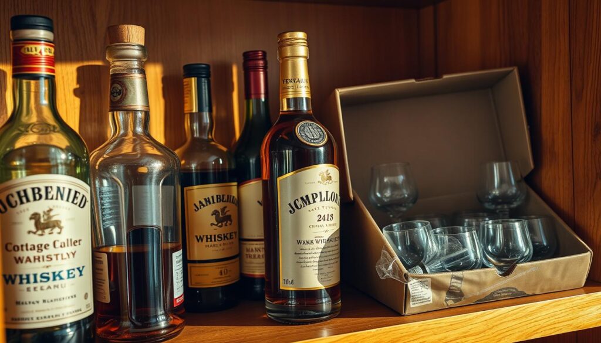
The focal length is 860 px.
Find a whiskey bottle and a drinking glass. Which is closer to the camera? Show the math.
Whiskey bottle: at (299, 200), depth ≈ 87.3 cm
Drinking glass: at (393, 189), depth ≈ 101.1 cm
Comparison: 87.3 < 101.1
Closer to the camera: whiskey bottle
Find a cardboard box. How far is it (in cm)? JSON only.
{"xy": [442, 180], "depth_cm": 110.3}
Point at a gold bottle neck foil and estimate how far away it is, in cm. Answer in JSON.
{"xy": [294, 71], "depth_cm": 88.9}
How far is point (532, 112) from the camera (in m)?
1.032
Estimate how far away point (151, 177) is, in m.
0.864
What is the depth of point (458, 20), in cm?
113.6
